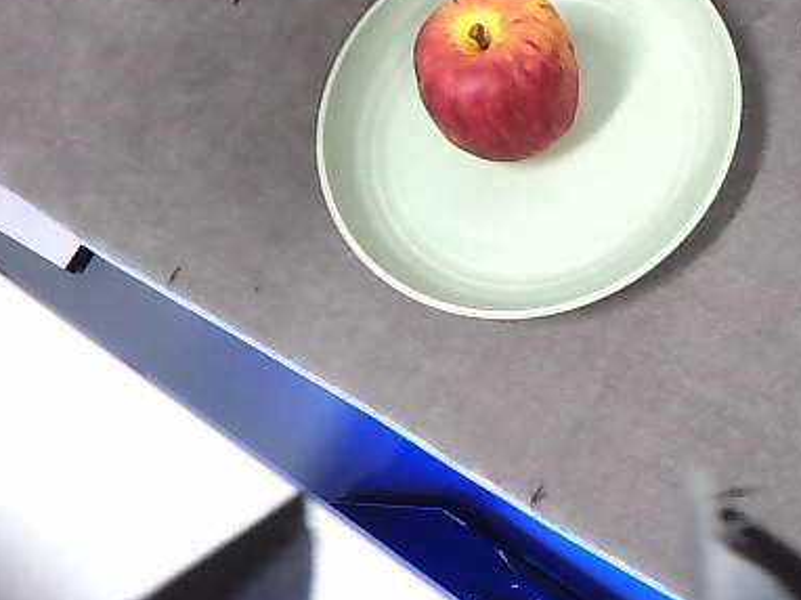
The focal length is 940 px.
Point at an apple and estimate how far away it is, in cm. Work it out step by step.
Pixel: (500, 70)
Edge pixels: (426, 110), (571, 37)
Size in the image = √((571 − 426)² + (110 − 37)²) = 162 px
Actual size ≈ 6.9 cm
Depth = focal length × actual size / size in the image = 940 × 6.9 / 162 = 40.0 cm
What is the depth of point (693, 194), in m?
0.415
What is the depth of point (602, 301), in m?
0.429
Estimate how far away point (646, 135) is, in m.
0.440
